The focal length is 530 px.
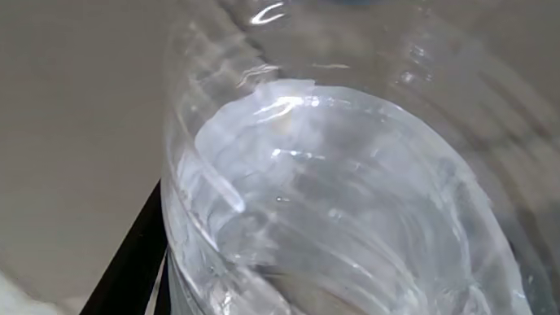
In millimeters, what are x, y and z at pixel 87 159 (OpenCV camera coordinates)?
(-172, 2, 469)

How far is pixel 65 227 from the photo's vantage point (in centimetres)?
55.9

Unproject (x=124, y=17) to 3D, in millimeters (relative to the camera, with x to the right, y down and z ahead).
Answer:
(-104, -92, 357)

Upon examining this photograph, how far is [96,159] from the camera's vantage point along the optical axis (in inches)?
18.35

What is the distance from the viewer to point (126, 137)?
1.421ft

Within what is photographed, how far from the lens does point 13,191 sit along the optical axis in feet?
1.808

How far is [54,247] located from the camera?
0.592 m

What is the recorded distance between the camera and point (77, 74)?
1.332 feet

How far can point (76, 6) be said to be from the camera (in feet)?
1.198

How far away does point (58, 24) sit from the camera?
14.99 inches

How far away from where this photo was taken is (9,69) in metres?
0.430

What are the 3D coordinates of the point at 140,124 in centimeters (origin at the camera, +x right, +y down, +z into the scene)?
(-11.0, -2.6, 41.8)
